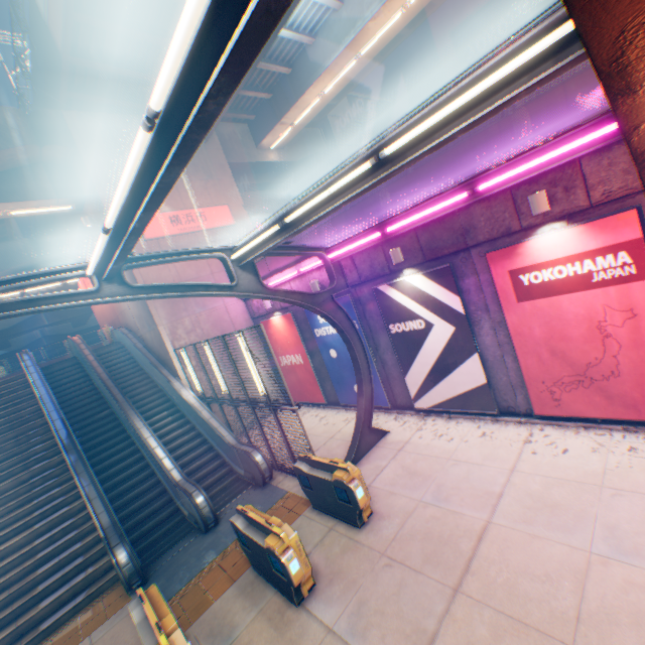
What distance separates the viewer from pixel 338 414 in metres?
13.3

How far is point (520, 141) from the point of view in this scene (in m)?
6.64

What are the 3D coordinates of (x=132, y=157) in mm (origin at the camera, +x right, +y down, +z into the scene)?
(-1682, -1459, 2855)

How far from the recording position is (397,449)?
9.39 meters

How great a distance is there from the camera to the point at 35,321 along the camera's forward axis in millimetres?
39688

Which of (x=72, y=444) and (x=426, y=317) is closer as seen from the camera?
(x=426, y=317)

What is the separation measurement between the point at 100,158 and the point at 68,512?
42.2 ft

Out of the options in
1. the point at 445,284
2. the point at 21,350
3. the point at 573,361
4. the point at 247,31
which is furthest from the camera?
the point at 21,350

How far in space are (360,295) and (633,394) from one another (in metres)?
7.14

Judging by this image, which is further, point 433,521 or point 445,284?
point 445,284

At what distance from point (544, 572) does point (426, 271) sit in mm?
6571

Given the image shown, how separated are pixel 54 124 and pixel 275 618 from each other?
17583mm

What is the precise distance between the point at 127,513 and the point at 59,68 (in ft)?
50.1

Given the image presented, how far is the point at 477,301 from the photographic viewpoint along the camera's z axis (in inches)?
329

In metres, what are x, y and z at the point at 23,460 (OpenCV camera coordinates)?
(-10.00, 4.61, 10.80)

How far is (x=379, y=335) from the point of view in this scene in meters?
11.0

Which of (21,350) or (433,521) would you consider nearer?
(433,521)

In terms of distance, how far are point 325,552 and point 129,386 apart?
11.9 m

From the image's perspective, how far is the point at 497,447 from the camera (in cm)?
794

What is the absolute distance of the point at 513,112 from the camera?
703cm

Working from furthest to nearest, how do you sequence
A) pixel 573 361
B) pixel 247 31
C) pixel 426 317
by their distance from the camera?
pixel 426 317 > pixel 573 361 > pixel 247 31

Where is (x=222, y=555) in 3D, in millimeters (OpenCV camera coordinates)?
(-2427, 5646, 7805)

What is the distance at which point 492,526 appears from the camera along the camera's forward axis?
19.6 feet
